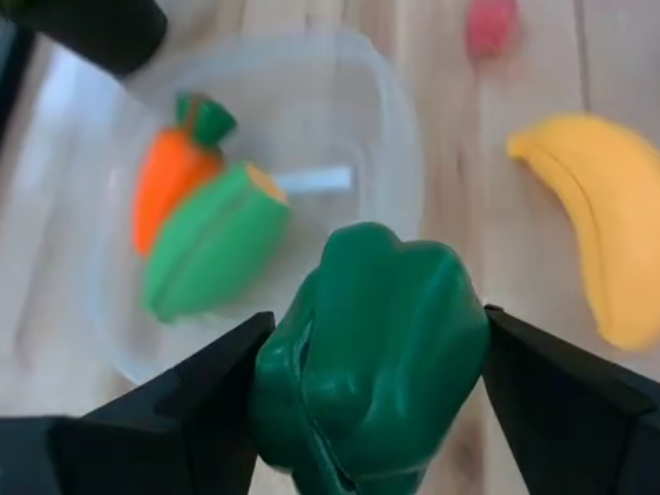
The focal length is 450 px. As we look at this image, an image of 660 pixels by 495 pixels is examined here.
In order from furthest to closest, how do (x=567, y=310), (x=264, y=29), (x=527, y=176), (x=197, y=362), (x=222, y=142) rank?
(x=264, y=29), (x=222, y=142), (x=527, y=176), (x=567, y=310), (x=197, y=362)

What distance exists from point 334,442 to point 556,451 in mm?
37

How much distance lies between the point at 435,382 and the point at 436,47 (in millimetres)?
208

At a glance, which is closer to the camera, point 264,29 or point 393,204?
point 393,204

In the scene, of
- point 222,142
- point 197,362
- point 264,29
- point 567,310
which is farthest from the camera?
point 264,29

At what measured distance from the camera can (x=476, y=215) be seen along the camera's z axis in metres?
0.199

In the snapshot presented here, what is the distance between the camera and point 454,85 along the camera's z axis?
8.80 inches

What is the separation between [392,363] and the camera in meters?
0.074

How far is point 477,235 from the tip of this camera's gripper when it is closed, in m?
0.105

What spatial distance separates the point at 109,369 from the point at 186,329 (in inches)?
2.39

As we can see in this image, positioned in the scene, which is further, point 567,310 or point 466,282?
point 567,310

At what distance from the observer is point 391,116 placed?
0.181 metres

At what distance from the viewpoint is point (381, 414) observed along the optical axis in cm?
7.2

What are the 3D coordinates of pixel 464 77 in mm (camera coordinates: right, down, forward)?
(67, -85, 223)

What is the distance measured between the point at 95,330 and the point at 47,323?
0.047 metres

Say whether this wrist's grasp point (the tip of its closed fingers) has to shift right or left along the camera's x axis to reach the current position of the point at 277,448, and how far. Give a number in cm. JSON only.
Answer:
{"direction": "left", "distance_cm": 2.0}

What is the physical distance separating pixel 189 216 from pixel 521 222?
14.5 cm

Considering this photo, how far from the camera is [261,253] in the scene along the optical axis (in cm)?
21.1

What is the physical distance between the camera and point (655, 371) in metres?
0.155

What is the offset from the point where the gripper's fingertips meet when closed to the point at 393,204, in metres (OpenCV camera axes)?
(0.019, -0.041, 0.102)

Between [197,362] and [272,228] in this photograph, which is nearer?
[197,362]

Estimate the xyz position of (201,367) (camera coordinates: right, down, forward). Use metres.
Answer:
(-0.022, 0.020, 0.075)

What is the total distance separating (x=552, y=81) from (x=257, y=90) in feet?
0.551

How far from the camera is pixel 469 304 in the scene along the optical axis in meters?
0.088

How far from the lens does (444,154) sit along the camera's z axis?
8.43 inches

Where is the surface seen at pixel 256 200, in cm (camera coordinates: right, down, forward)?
(-3.2, -2.1, 19.6)

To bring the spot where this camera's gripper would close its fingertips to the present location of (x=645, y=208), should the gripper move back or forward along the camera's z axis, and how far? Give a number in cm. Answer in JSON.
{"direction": "forward", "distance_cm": 3.6}
